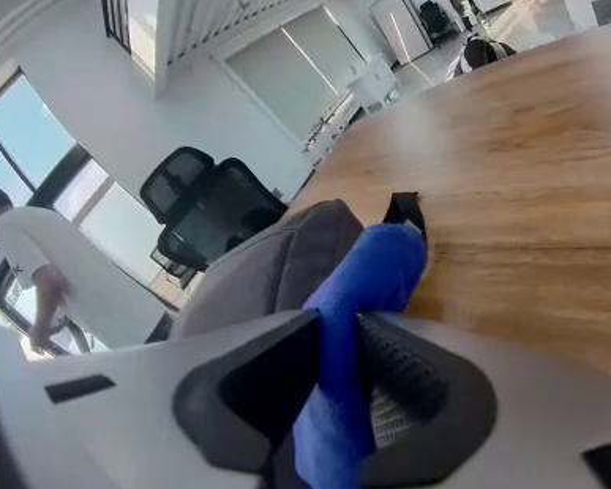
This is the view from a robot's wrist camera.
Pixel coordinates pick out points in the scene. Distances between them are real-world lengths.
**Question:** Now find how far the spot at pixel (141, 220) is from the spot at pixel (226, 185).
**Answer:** approx 2.909 m

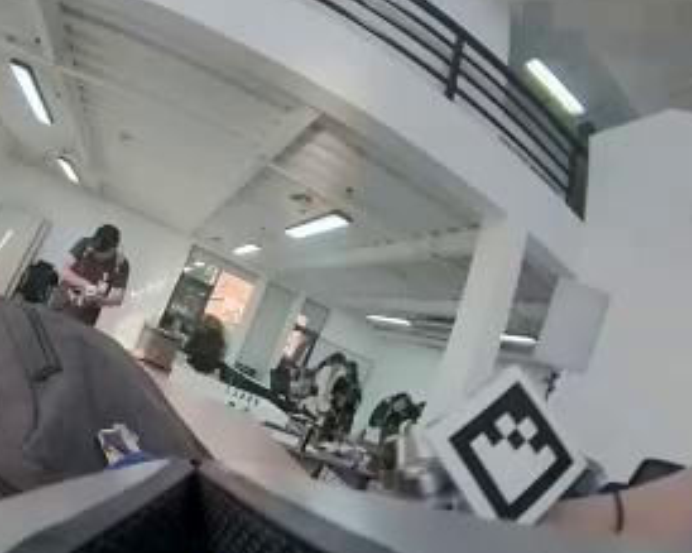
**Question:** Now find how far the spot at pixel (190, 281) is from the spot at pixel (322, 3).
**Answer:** approx 3.657 m

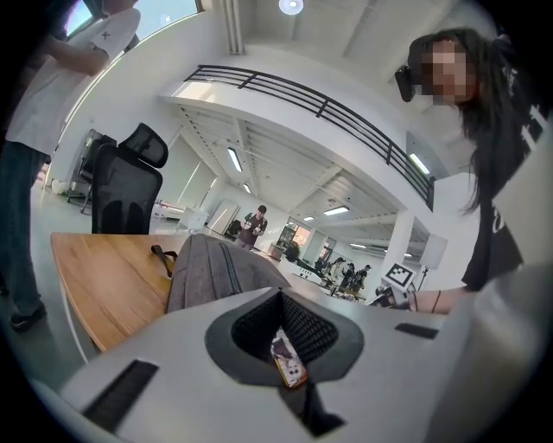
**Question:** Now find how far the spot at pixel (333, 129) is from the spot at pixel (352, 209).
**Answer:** approx 2.474 m

